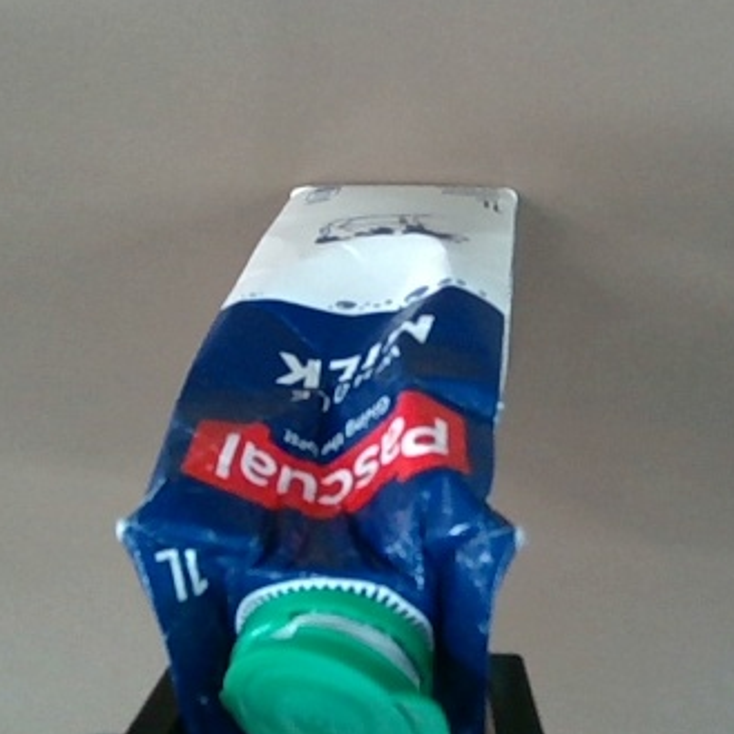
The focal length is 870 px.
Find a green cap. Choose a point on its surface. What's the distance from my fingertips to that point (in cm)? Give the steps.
Where the fingertips would meet: at (354, 701), depth ≈ 16.4 cm
Green cap: at (329, 672), depth ≈ 11.8 cm
Ahead = object depth - fingertip depth = 11.8 - 16.4 = -4.6 cm
Right of the fingertips ≈ -0.1 cm
Down from the fingertips ≈ -2.1 cm
Straight-line distance = √(ahead² + right² + down²) = √((-4.6)² + (-0.1)² + (-2.1)²) = 5.1 cm
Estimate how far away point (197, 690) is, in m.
0.132
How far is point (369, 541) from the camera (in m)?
0.132
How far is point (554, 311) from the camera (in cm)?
30.1
